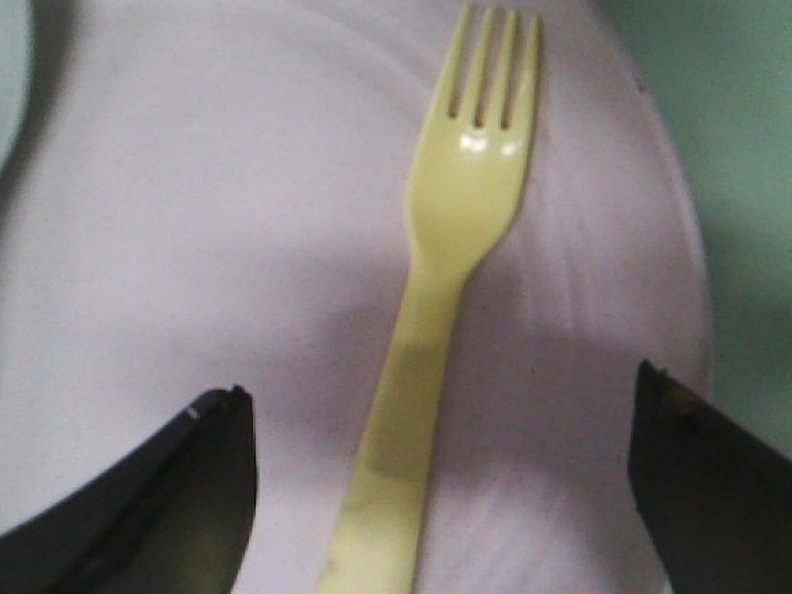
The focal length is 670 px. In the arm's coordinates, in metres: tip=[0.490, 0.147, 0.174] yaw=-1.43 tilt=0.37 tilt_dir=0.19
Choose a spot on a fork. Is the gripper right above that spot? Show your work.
Fork: pixel (478, 132)
Going straight down, the gripper lands at: (445, 393)
Error right in the image ≈ 0.008 m
Error up in the image ≈ 0.058 m
Image right, in the arm's axes = (cos(yaw), sin(yaw)) = (cos(-1.43), sin(-1.43)) = (0.140, -0.990)
Image up, in the arm's axes = (-sin(yaw), cos(yaw)) = (0.990, 0.140)
Move = error right · image right + error up · image up = 0.008 · (0.140, -0.990) + 0.058 · (0.990, 0.140) = (0.059, 0.000) m
Target = tip + move = (0.490, 0.147) + (0.059, 0.000) = (0.549, 0.147) m
Length of the move = √(0.059² + 0.000²) = 0.059 m
Lined up (within 0.02 m)? 0.059 ≥ 0.02, so no
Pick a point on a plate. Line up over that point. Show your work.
Plate: pixel (204, 237)
Going straight down, the gripper lands at: (445, 393)
Error right in the image ≈ -0.056 m
Error up in the image ≈ 0.036 m
Image right, in the arm's axes = (cos(yaw), sin(yaw)) = (cos(-1.43), sin(-1.43)) = (0.140, -0.990)
Image up, in the arm's axes = (-sin(yaw), cos(yaw)) = (0.990, 0.140)
Move = error right · image right + error up · image up = -0.056 · (0.140, -0.990) + 0.036 · (0.990, 0.140) = (0.028, 0.060) m
Target = tip + move = (0.490, 0.147) + (0.028, 0.060) = (0.518, 0.207) m
Length of the move = √(0.028² + 0.060²) = 0.066 m
Lined up before the move (within 0.02 m)? 0.066 ≥ 0.02, so no
